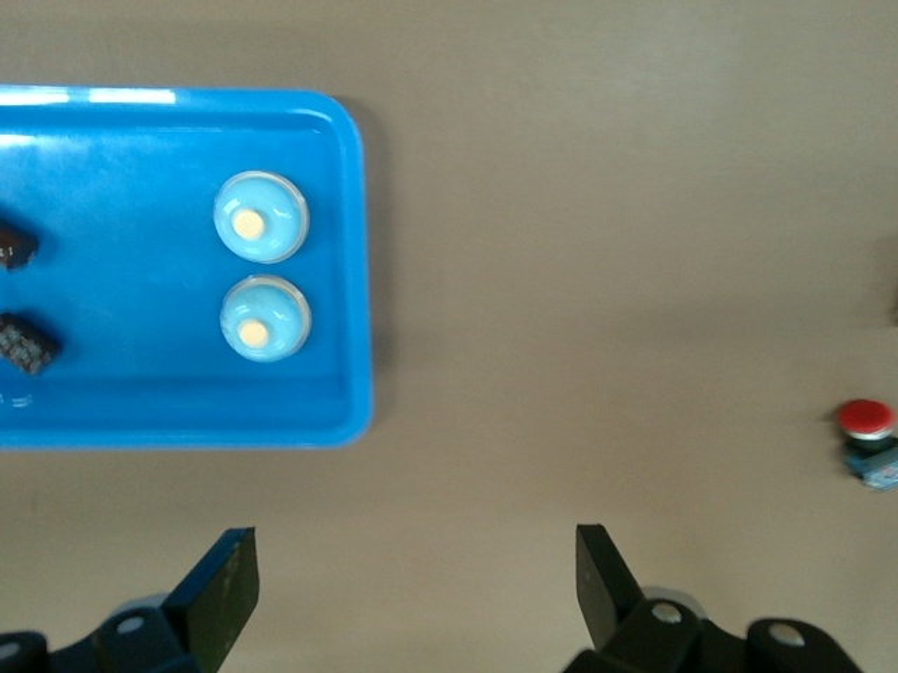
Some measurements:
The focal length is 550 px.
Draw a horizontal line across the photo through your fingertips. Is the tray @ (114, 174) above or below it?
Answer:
Above.
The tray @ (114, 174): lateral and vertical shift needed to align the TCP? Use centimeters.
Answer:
Left: 23.2 cm / up: 15.2 cm.
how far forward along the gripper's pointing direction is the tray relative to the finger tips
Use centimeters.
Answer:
24.9 cm.
